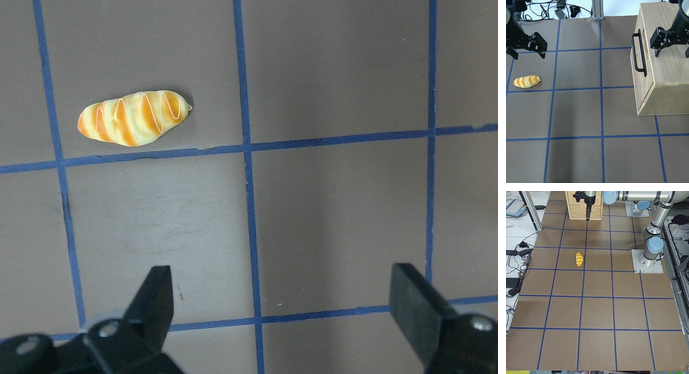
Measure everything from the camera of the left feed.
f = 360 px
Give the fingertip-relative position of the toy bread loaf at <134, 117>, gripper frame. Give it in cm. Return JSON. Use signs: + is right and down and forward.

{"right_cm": -15.8, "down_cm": -6.1, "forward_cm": 27.6}

